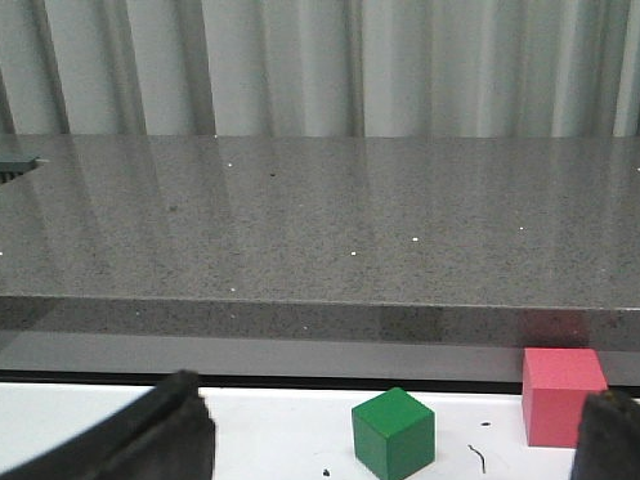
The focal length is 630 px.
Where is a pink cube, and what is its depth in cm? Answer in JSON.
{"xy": [560, 376], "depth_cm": 51.7}
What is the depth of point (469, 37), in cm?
107.8
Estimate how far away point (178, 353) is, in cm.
60.9
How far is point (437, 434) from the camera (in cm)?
54.7
